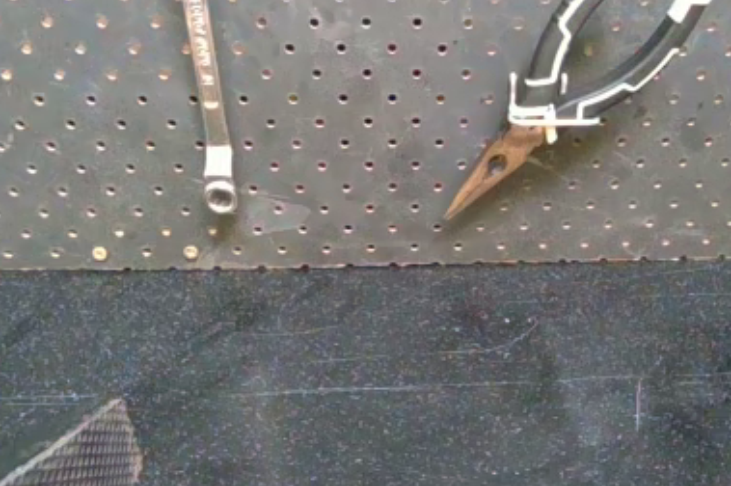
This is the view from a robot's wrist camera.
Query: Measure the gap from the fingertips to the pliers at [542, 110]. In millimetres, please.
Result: 233 millimetres away.
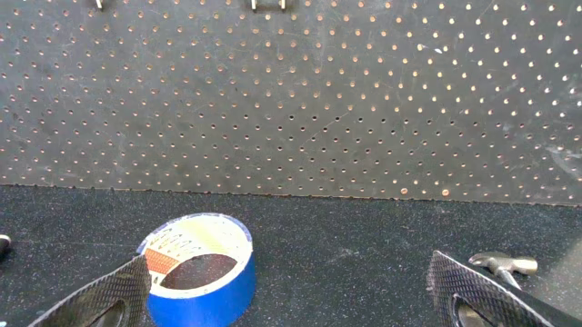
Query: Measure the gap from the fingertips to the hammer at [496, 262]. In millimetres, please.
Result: 275 millimetres away.
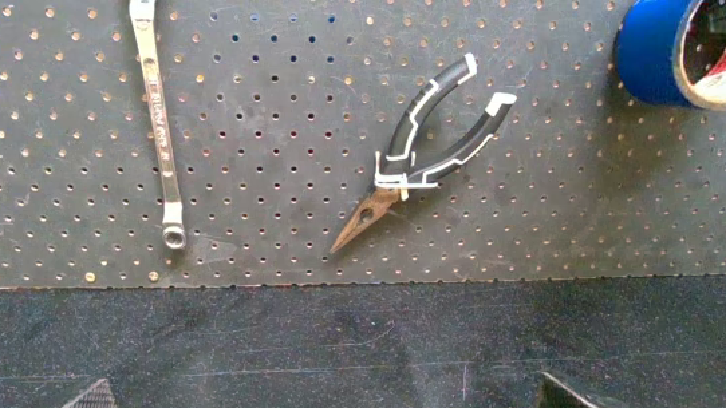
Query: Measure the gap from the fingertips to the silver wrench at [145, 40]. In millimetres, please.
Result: 257 millimetres away.
